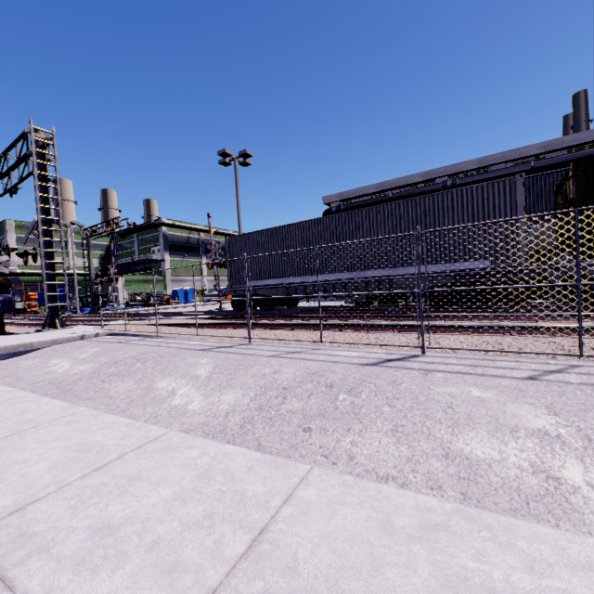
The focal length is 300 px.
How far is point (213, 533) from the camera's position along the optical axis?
1.44 metres

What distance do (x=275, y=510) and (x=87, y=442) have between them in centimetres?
185

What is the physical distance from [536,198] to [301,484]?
20.2 metres

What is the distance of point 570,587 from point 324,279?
36.9ft

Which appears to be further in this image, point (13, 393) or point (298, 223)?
point (298, 223)

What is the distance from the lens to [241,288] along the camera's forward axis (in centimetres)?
1475

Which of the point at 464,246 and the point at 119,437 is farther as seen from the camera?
the point at 464,246

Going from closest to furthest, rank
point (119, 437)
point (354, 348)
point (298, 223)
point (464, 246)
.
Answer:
point (119, 437)
point (354, 348)
point (464, 246)
point (298, 223)

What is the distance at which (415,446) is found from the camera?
2.79 m

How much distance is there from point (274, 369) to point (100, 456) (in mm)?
2922

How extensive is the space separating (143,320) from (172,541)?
53.9 ft

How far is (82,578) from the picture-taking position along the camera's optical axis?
1.24 metres

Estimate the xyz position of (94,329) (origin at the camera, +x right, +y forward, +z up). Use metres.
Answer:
(-8.80, 12.89, -1.39)

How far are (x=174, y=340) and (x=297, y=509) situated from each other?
329 inches

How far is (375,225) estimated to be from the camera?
36.6 ft

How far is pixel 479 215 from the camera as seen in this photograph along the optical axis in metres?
9.33

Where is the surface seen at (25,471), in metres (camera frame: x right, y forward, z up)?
(-1.89, 2.07, -1.22)

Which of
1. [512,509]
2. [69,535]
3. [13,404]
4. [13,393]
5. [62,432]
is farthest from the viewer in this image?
[13,393]

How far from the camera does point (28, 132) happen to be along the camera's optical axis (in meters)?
12.9

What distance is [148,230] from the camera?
53.6 metres

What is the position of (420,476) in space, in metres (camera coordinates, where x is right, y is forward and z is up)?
(1.04, 2.48, -1.50)

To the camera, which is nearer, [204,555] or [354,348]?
[204,555]

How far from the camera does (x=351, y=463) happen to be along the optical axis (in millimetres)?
2729
